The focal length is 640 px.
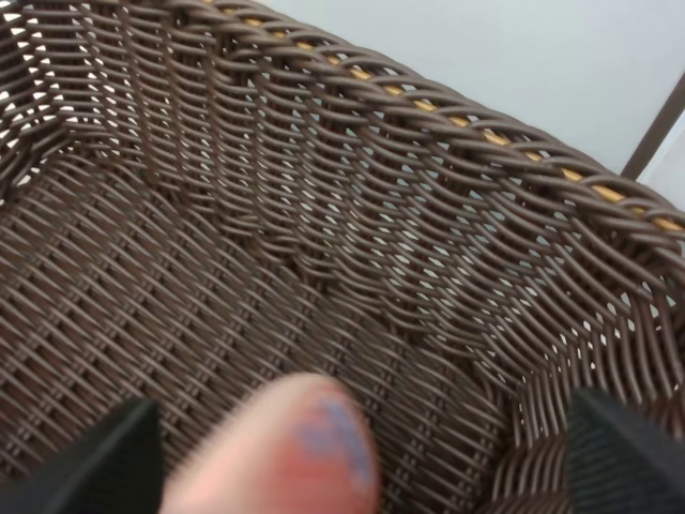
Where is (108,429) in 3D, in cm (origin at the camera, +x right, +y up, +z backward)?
(-3.6, -2.6, -10.2)

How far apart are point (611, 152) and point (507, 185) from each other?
0.182 feet

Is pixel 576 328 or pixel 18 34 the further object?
pixel 18 34

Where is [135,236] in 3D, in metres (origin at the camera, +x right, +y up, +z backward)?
(-0.086, 0.011, -0.271)

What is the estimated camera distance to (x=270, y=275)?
0.265 m

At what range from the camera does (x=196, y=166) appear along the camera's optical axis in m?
0.259

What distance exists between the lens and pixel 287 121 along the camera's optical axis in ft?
0.705

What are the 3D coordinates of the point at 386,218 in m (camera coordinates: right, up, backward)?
(0.016, 0.015, -0.223)

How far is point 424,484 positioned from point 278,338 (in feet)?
0.250

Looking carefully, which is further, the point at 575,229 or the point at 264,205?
the point at 264,205

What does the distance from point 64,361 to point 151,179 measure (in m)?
0.084

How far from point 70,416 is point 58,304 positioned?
0.149 ft

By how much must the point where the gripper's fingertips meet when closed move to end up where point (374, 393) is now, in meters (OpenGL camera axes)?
(0.008, -0.019, -0.124)

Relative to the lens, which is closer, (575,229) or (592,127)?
(575,229)

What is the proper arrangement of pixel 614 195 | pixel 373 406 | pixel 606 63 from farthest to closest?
pixel 373 406, pixel 606 63, pixel 614 195

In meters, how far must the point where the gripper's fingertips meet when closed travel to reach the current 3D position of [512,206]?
0.093

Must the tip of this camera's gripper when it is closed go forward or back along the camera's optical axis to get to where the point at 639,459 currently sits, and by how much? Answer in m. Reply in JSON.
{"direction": "back", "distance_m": 0.029}

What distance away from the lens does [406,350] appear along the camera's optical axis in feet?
0.837

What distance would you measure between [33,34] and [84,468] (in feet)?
0.689

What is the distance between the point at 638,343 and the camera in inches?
7.06

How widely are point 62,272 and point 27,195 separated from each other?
40 millimetres

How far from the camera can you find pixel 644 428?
3.86 inches

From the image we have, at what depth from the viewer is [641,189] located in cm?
17.2

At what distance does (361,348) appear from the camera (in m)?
0.254

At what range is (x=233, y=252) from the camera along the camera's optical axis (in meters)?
0.269

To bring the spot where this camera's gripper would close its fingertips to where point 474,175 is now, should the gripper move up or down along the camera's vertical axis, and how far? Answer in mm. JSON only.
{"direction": "up", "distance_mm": 56}

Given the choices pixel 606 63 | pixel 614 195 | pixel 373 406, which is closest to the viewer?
pixel 614 195
